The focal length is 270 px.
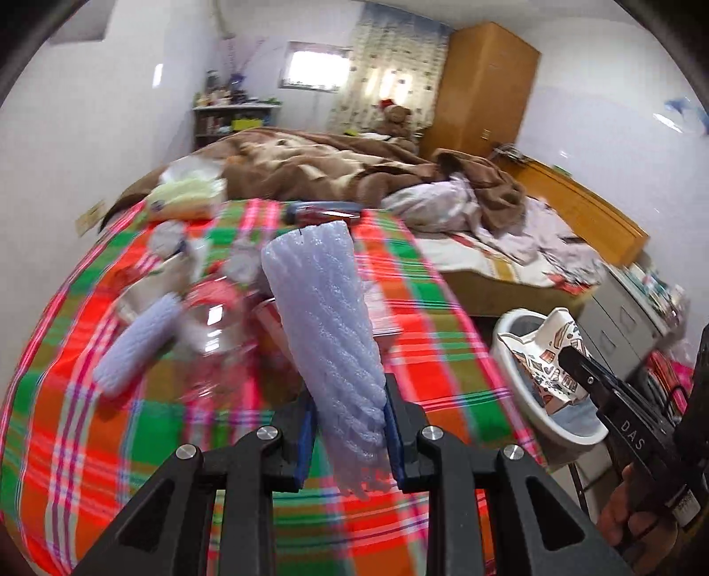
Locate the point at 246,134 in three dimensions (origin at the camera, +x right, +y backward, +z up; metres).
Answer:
(-0.574, -1.177, 0.967)

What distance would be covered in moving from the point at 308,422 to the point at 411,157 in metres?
1.574

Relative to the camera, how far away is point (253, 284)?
22.4 centimetres

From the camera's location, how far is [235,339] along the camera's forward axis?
193 millimetres

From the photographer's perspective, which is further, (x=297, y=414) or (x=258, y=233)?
(x=258, y=233)

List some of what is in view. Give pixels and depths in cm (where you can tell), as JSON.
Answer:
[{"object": "plaid bedspread", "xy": [111, 448]}, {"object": "white foam net sleeve", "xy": [325, 323]}, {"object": "cup", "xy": [547, 359], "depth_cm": 17.1}, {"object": "white bin", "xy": [523, 390], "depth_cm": 25.0}]

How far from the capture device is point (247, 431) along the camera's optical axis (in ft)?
0.591

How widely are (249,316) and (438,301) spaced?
241mm

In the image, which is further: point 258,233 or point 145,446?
point 258,233

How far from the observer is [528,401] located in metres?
0.240

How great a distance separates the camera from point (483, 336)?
3.537 ft

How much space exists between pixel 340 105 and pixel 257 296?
2.578 m

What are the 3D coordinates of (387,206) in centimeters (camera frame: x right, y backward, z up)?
(9.4, -68.6, 28.0)

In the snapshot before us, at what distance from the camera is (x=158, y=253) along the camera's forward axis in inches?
9.16

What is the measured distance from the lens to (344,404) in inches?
3.53

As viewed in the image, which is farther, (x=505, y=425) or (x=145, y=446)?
(x=505, y=425)

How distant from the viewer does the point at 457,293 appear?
0.748 m

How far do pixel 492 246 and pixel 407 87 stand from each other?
85.56 inches
